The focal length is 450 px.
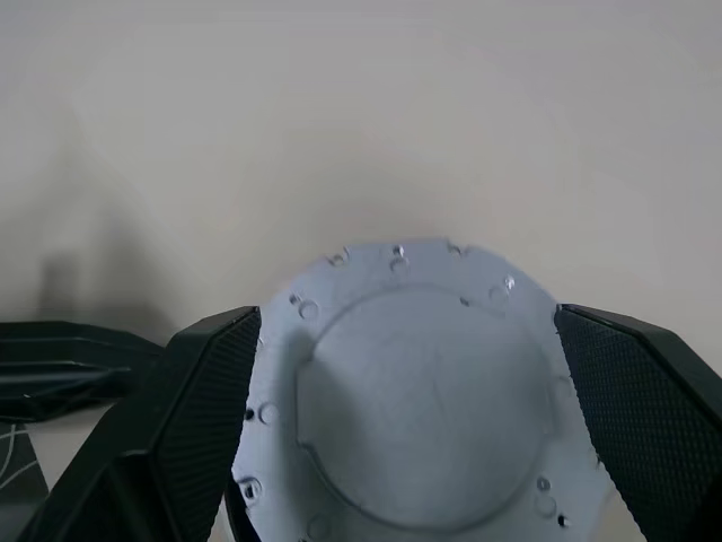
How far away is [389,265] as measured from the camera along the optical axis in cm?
10.9

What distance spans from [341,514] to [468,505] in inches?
0.95

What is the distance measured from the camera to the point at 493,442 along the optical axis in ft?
0.289

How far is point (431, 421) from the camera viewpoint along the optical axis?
0.295ft

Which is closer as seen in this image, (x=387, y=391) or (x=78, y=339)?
(x=387, y=391)

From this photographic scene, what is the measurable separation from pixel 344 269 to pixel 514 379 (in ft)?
0.151

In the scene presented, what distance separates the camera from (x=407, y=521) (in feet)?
0.274

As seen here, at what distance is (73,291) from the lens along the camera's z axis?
19.7 cm

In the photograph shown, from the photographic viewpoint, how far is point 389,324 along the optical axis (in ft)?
0.329

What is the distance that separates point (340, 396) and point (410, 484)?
2.2cm

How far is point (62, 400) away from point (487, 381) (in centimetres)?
13.2

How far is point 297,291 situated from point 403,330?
2.8cm

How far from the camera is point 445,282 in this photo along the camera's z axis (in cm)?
10.6

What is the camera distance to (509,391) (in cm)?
9.2

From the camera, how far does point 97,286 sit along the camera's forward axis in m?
0.198

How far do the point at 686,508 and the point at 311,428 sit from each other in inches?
2.47

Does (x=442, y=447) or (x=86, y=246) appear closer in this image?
(x=442, y=447)

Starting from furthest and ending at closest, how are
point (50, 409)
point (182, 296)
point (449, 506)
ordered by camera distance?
point (182, 296) > point (50, 409) > point (449, 506)

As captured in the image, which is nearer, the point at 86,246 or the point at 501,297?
the point at 501,297

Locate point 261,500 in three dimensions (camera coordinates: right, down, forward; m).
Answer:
(-0.018, 0.045, 0.087)

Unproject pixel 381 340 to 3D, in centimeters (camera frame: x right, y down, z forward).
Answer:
(0.6, 1.5, 9.9)

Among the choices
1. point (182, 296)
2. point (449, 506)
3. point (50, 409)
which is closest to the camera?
point (449, 506)

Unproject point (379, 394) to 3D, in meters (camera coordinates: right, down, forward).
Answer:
(0.005, 0.026, 0.093)
